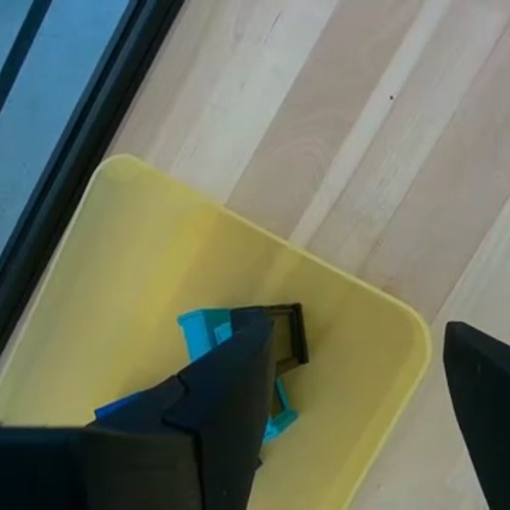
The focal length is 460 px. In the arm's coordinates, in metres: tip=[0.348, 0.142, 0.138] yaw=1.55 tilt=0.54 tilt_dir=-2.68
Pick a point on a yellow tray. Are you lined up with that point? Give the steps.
Yellow tray: pixel (162, 255)
Going straight down, the gripper lands at: (407, 326)
Gap right in the picture ≈ -0.154 m
Gap up in the picture ≈ 0.044 m
Picture right, in the arm's axes = (cos(yaw), sin(yaw)) = (cos(1.55), sin(1.55)) = (0.021, 1.000)
Picture up, in the arm's axes = (-sin(yaw), cos(yaw)) = (-1.000, 0.021)
Move = gap right * picture right + gap up * picture up = -0.154 * (0.021, 1.000) + 0.044 * (-1.000, 0.021) = (-0.047, -0.153) m
New position = tip + move = (0.348, 0.142) + (-0.047, -0.153) = (0.301, -0.011) m
Length of the move = sqrt((-0.047)^2 + (-0.153)^2) = 0.160 m
Lined up (within 0.02 m)? 0.160 >= 0.02, so no
